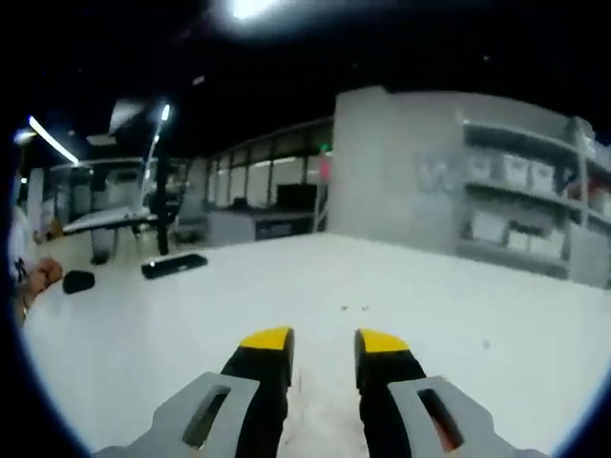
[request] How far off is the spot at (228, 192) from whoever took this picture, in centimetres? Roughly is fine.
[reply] It's 506 centimetres away.
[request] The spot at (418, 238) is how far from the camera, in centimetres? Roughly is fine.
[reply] The spot at (418, 238) sits about 252 centimetres away.
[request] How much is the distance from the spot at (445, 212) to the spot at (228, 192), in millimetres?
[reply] Roughly 5052 millimetres.
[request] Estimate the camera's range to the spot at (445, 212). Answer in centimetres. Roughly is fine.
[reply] It's 228 centimetres away.
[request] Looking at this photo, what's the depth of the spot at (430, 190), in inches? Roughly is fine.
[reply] It's roughly 97 inches from the lens.
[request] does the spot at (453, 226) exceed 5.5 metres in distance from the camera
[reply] No.
